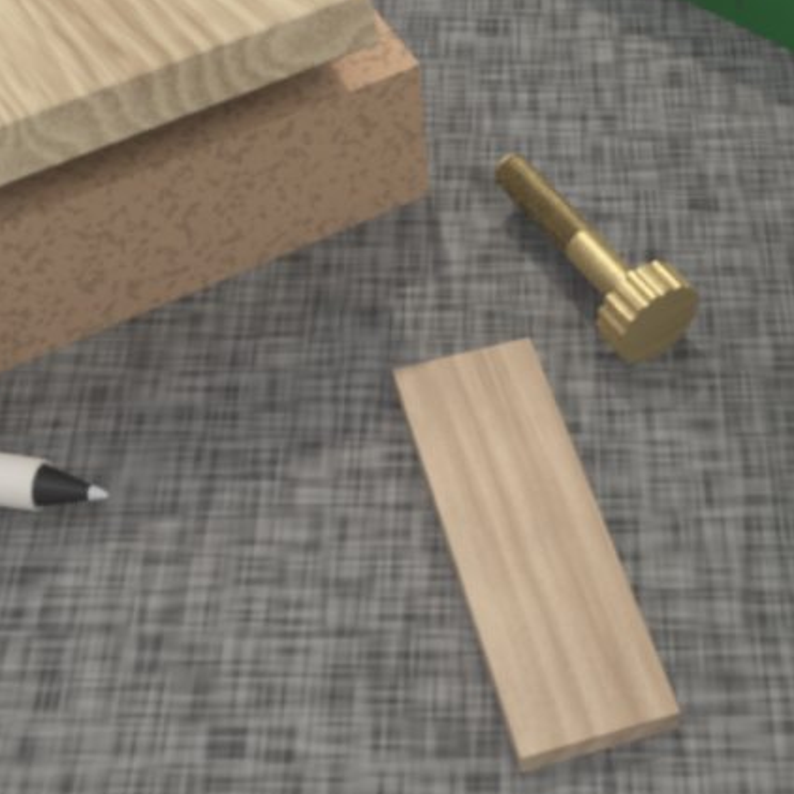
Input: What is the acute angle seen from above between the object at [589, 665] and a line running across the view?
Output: ~76°
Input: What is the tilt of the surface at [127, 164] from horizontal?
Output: ~1°
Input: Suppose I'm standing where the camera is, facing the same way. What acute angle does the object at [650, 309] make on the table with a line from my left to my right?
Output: ~58°
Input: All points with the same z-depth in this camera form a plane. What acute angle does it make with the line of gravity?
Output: ~52°
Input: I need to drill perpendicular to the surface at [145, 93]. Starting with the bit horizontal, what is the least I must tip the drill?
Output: ~18°
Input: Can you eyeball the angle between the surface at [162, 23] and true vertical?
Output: ~72°
